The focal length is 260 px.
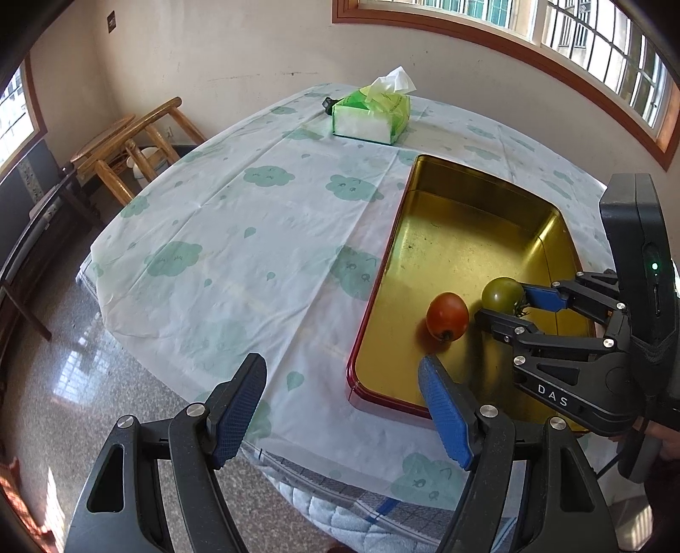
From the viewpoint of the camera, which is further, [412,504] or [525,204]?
[525,204]

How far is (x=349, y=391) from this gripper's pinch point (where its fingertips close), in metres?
0.04

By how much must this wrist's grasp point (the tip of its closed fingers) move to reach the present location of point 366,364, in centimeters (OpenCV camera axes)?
(1.7, 1.6, 3.6)

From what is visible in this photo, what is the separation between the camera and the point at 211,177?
29.0 cm

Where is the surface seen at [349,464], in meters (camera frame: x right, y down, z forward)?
(0.005, 0.107, 0.133)

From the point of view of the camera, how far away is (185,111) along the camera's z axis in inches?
44.76

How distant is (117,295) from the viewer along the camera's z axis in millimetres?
186

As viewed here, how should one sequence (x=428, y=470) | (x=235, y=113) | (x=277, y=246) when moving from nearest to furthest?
(x=428, y=470), (x=277, y=246), (x=235, y=113)

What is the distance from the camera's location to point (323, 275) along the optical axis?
0.21 metres

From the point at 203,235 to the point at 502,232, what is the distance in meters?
0.31

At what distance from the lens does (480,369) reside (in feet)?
0.54

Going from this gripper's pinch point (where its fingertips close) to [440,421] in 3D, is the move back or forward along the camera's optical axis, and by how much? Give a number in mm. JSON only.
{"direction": "back", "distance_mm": 46}

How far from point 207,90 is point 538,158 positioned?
1.54 m

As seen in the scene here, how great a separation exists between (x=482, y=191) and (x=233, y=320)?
270mm

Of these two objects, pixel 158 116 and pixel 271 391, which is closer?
pixel 271 391

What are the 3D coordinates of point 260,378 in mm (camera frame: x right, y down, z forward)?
(-34, 39, 103)

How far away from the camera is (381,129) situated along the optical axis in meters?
0.32

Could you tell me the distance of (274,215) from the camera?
24.6 centimetres

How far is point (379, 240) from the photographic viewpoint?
22.9 cm

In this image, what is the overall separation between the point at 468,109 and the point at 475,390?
0.99 metres

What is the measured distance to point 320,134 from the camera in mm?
353

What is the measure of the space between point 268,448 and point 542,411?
20.2cm

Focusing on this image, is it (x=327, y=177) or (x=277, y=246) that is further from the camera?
(x=327, y=177)

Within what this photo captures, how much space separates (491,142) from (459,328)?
442mm

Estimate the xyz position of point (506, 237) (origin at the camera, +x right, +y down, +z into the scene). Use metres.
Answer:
(0.178, -0.054, 0.238)

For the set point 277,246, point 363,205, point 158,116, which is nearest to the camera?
point 277,246

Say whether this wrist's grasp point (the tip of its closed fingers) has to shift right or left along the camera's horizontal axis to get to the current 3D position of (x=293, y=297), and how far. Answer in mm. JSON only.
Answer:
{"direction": "left", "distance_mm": 36}
